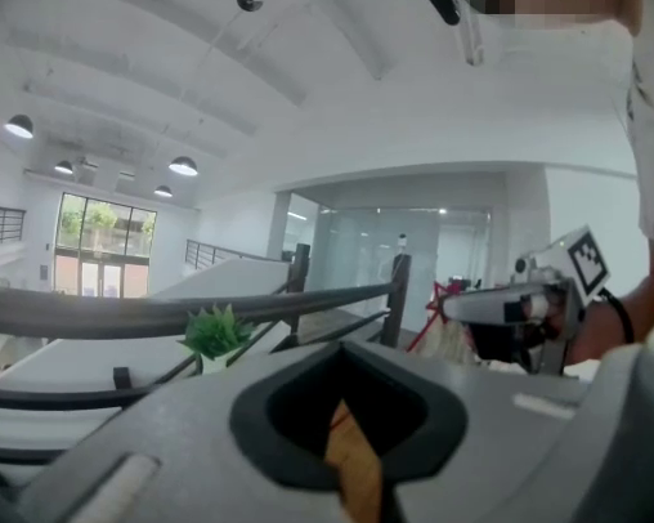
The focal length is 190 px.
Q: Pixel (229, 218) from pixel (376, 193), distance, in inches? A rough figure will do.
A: 142
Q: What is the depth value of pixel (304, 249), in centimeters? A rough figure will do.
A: 271
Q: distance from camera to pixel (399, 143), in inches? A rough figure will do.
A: 71
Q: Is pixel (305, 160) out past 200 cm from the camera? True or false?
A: True
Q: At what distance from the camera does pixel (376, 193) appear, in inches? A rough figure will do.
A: 162
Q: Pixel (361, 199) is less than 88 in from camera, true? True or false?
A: False
